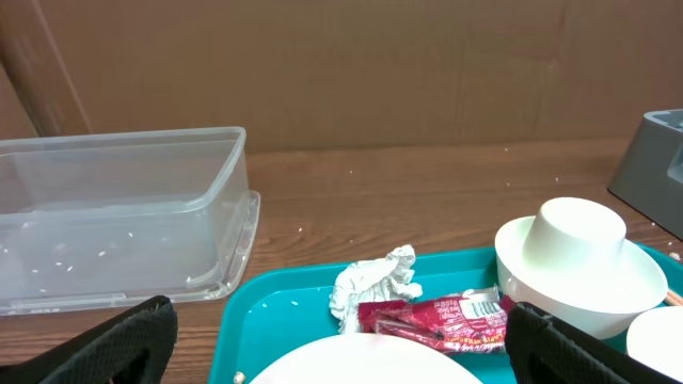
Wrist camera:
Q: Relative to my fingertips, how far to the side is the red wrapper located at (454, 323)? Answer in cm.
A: right by 8.7
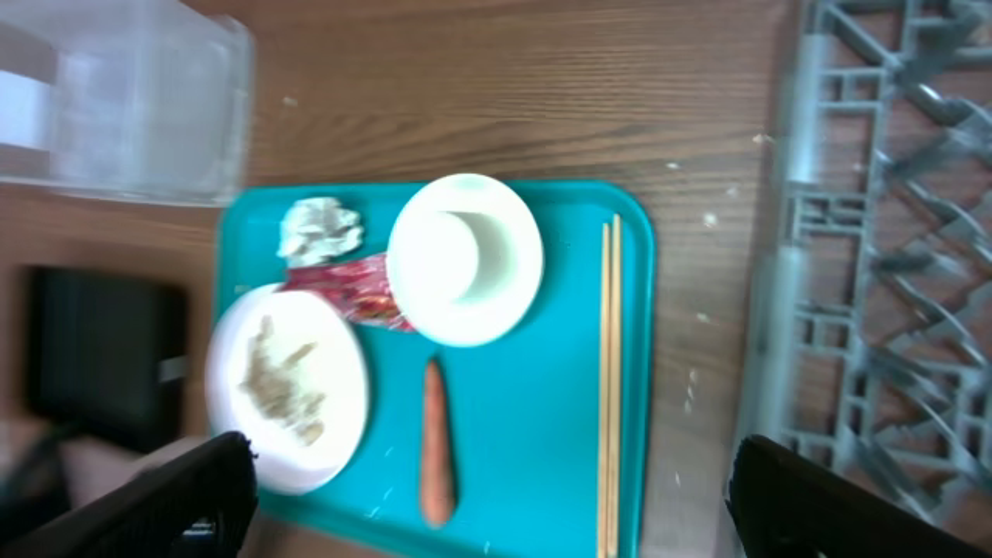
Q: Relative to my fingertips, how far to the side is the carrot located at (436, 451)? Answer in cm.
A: left by 4.5
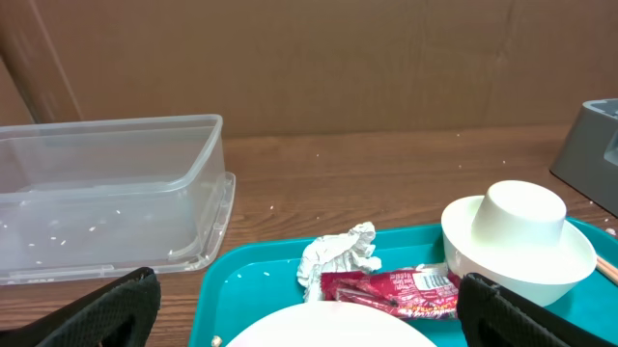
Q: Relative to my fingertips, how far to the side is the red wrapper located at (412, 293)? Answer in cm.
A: right by 9.1
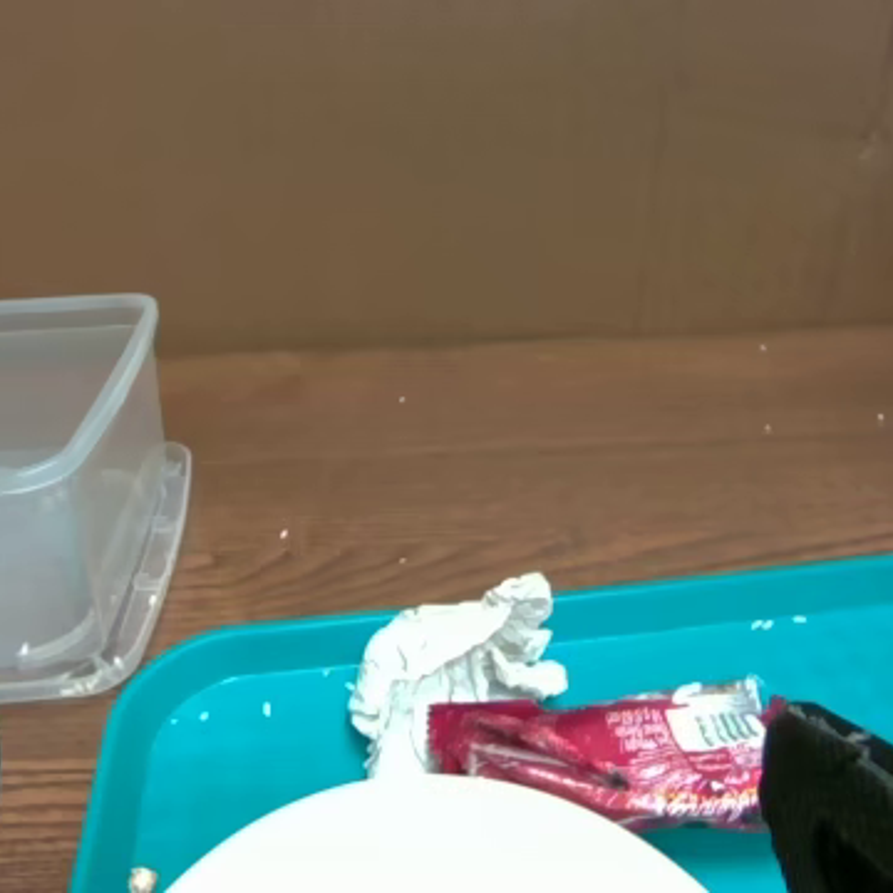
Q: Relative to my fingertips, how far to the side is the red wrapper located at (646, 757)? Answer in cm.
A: right by 9.1
